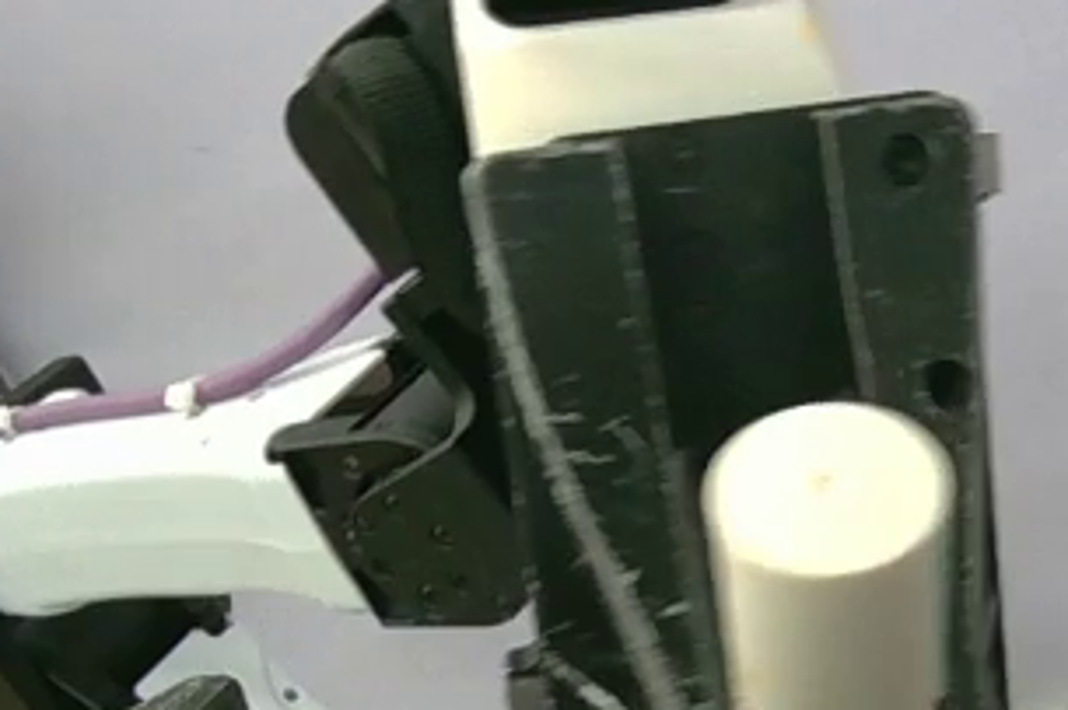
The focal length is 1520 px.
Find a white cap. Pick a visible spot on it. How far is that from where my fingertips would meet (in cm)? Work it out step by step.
Where the fingertips would meet: at (683, 700), depth ≈ 15.0 cm
White cap: at (835, 473), depth ≈ 14.9 cm
Forward = object depth - fingertip depth = 14.9 - 15.0 = -0.1 cm
Right of the fingertips ≈ 1.5 cm
Down from the fingertips ≈ -2.2 cm
Distance = √(forward² + right² + down²) = √((-0.1)² + 1.5² + (-2.2)²) = 2.7 cm
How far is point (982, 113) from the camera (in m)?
0.694
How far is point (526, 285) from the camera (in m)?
0.207
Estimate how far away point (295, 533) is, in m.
0.389
